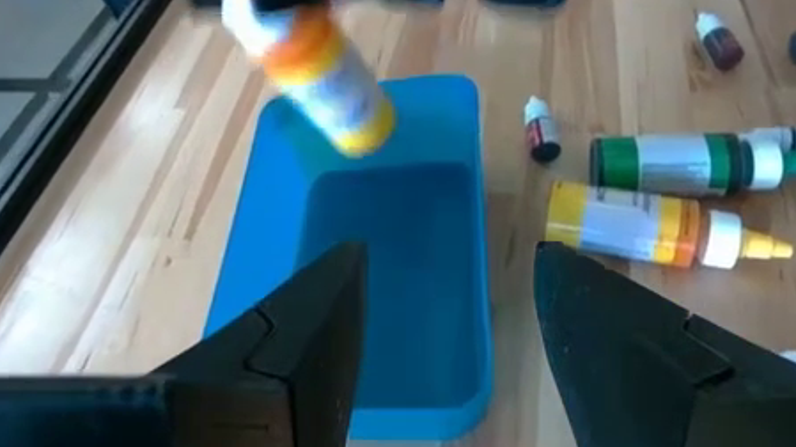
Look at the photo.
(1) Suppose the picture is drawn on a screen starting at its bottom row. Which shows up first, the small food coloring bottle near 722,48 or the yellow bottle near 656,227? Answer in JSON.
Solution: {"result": "the yellow bottle"}
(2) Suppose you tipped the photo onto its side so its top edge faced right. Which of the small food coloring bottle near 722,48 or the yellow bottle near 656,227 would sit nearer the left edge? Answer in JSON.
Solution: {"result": "the yellow bottle"}
